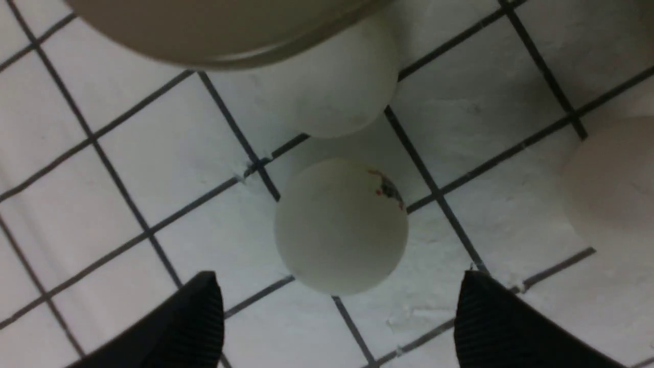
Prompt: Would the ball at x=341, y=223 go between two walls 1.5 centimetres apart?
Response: No

